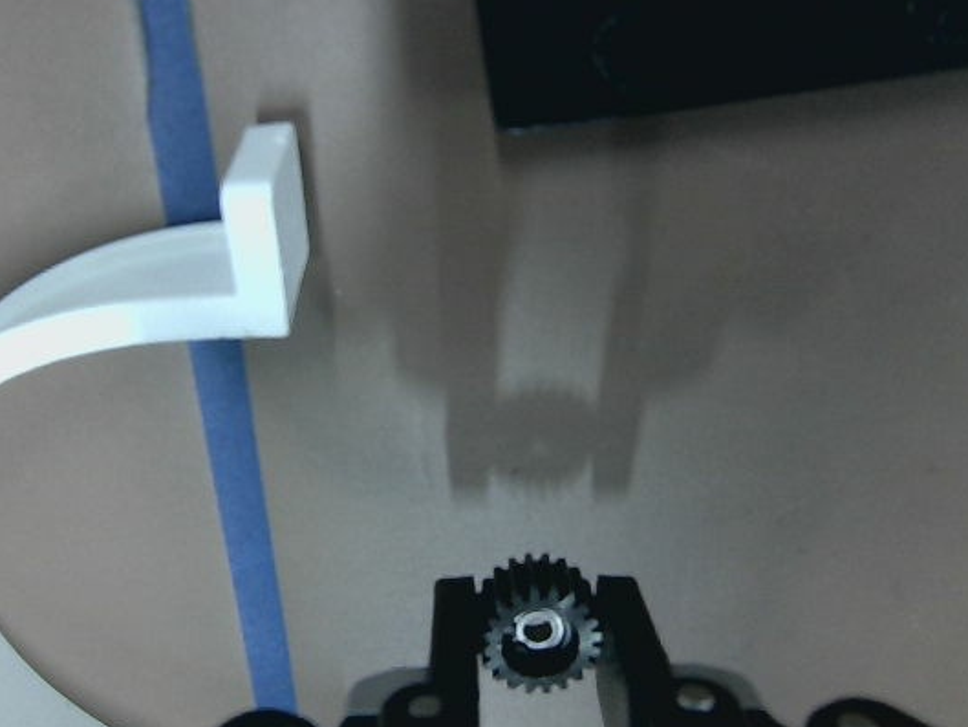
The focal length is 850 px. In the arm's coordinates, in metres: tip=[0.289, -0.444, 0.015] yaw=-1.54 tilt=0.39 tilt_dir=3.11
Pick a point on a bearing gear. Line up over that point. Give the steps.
Bearing gear: at (535, 638)
Where the gripper would land: (535, 629)
Gap right in the image ≈ -0.001 m
Gap up in the image ≈ 0.002 m
Image right, in the arm's axes = (cos(yaw), sin(yaw)) = (cos(-1.54), sin(-1.54)) = (0.031, -1.000)
Image up, in the arm's axes = (-sin(yaw), cos(yaw)) = (1.000, 0.031)
Move = gap right × image right + gap up × image up = -0.001 × (0.031, -1.000) + 0.002 × (1.000, 0.031) = (0.002, 0.001) m
Target = tip + move = (0.289, -0.444) + (0.002, 0.001) = (0.291, -0.443) m
Distance to move = √(0.002² + 0.001²) = 0.002 m
Lined up before moving (within 0.02 m)? 0.002 < 0.02, so yes
